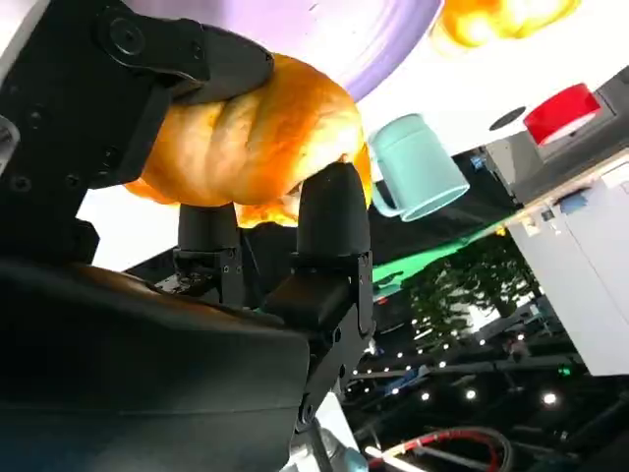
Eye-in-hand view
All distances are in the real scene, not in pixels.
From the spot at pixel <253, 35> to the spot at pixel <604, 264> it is 2.38 m.
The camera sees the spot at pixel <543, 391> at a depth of 4.36 m.
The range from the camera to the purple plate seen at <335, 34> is 0.24 m.
